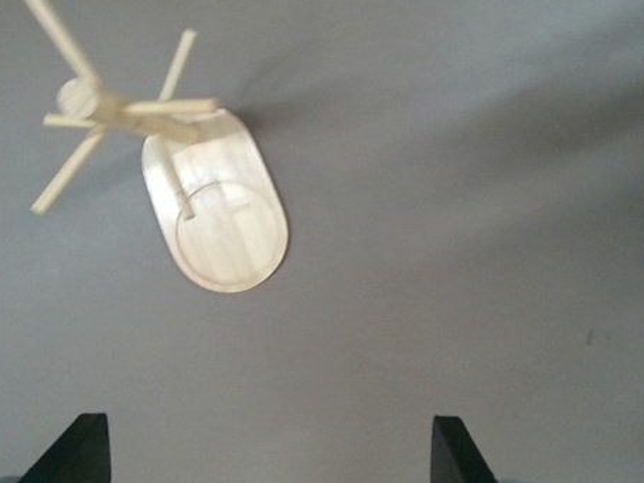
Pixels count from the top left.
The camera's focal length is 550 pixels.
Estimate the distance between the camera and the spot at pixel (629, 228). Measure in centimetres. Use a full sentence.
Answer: The scene depth at the spot at pixel (629, 228) is 63.3 cm.
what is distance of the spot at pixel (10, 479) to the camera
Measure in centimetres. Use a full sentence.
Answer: From where the picture was taken, the spot at pixel (10, 479) is about 66.8 cm away.
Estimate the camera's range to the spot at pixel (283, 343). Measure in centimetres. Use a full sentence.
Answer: Measured from the camera, the spot at pixel (283, 343) is 64.9 cm away.
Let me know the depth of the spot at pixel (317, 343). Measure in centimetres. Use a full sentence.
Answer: In this image, the depth of the spot at pixel (317, 343) is roughly 64.9 cm.
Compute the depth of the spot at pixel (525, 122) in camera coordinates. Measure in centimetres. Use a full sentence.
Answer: The estimated depth of the spot at pixel (525, 122) from the camera is 61.9 cm.
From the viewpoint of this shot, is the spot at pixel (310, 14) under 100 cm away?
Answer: Yes.
